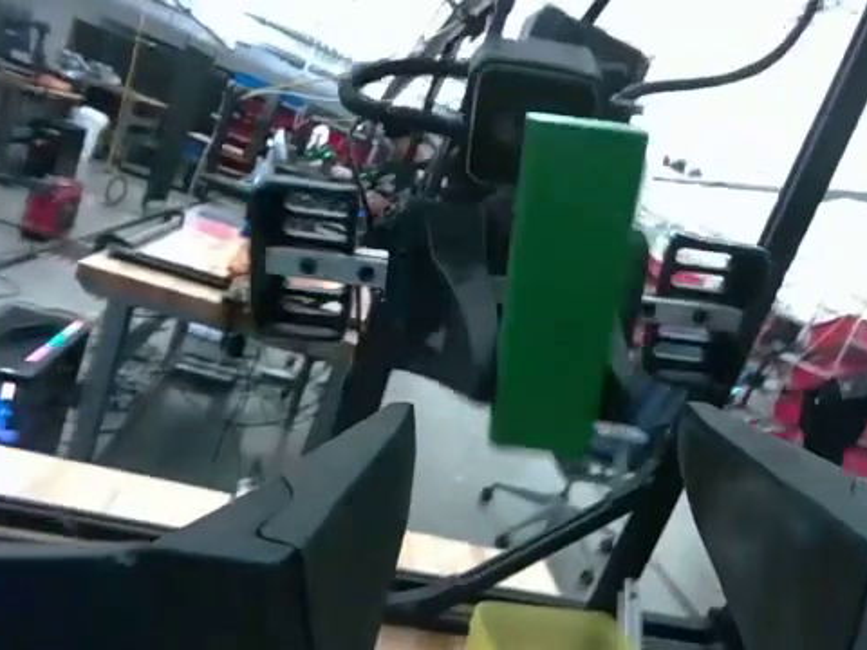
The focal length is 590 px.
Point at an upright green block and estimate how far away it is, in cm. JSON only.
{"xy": [571, 271], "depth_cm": 12.4}
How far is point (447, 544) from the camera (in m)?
0.812
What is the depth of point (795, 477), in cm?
7.5
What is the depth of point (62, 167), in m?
4.633
